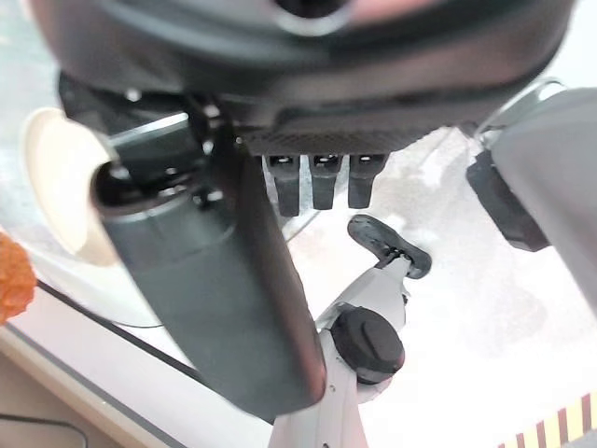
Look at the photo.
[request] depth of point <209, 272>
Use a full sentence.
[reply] In this image, the depth of point <209, 272> is roughly 6.0 cm.
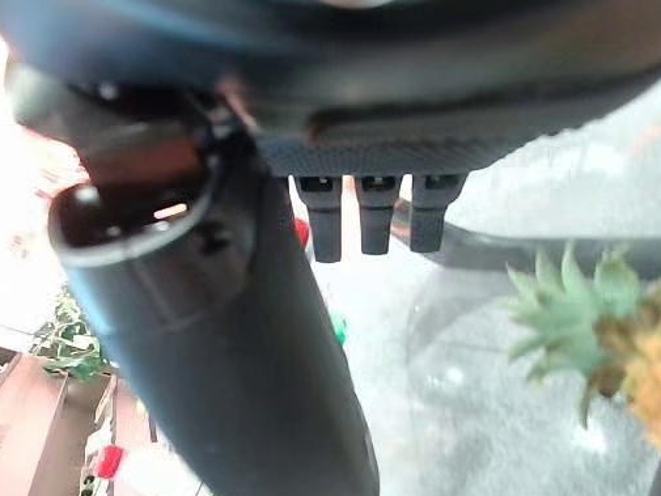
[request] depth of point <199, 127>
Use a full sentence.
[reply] In this image, the depth of point <199, 127> is roughly 5.3 cm.
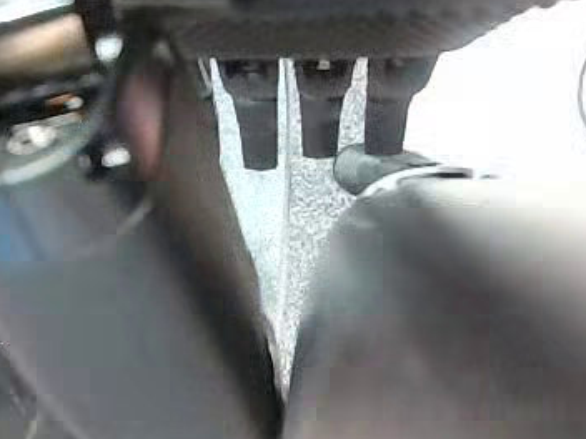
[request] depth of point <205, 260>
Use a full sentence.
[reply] In this image, the depth of point <205, 260> is roughly 6.6 cm.
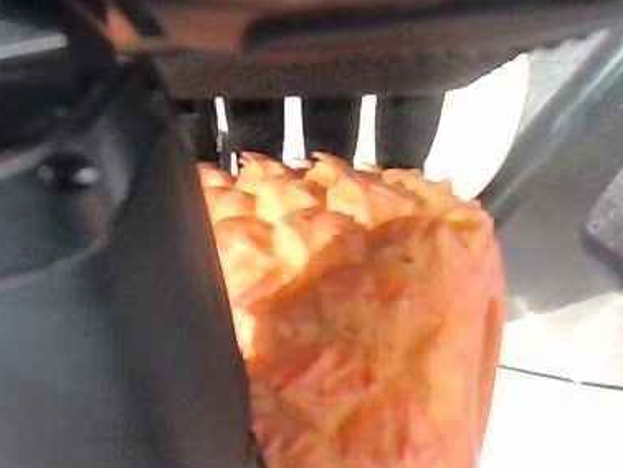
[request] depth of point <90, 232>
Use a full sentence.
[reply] In this image, the depth of point <90, 232> is roughly 5.1 cm.
